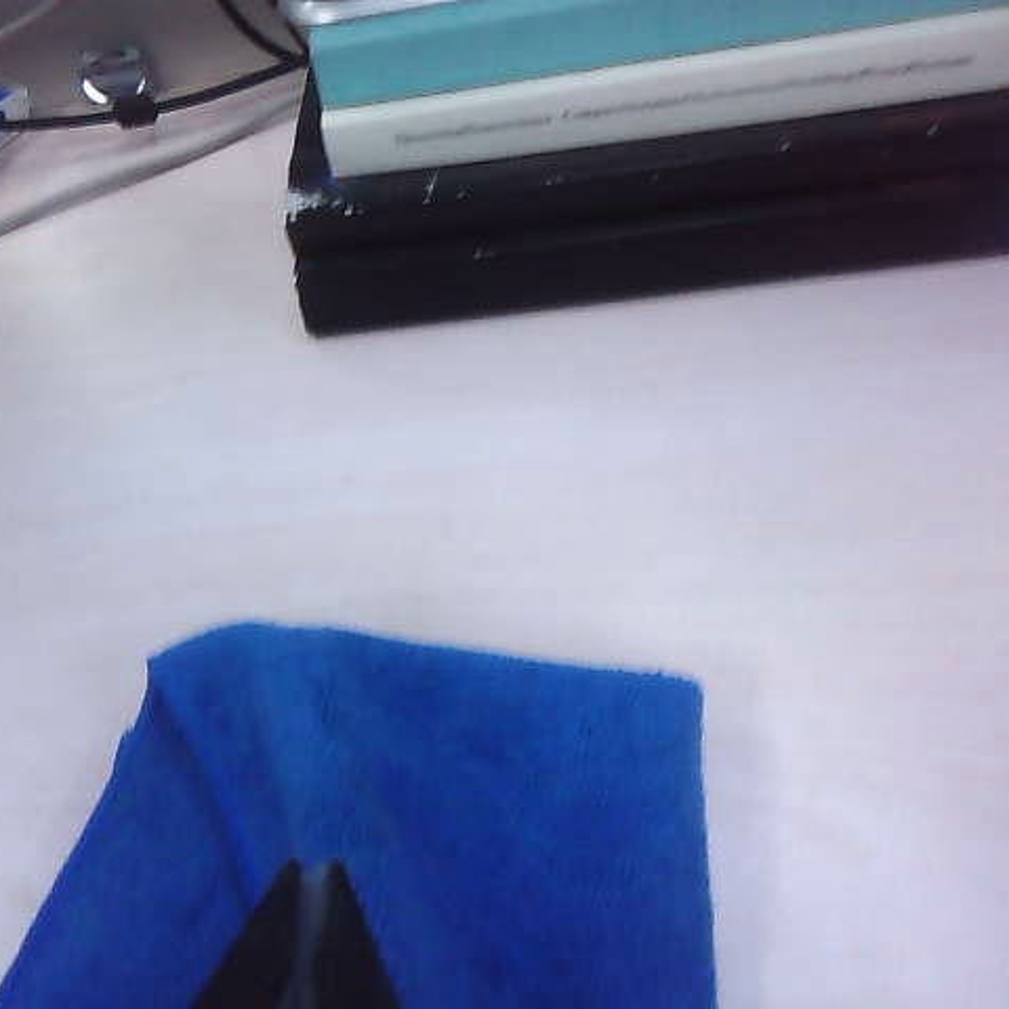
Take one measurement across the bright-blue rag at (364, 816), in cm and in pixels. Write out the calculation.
Physical span: about 14.9 cm
Edges: (91, 816), (703, 816)
Span in the image = 703 - 91 = 612 px
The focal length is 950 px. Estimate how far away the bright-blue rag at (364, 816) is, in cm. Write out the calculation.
Distance from the camera = focal length * physical span / span in the image = 950 * 14.9 / 612 = 23.1 cm
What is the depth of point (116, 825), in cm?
24.1
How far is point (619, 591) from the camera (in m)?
0.279
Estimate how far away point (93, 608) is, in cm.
30.9
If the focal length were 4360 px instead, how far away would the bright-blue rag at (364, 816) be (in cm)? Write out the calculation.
Distance from the camera = focal length * physical span / span in the image = 4360 * 14.9 / 612 = 106.2 cm
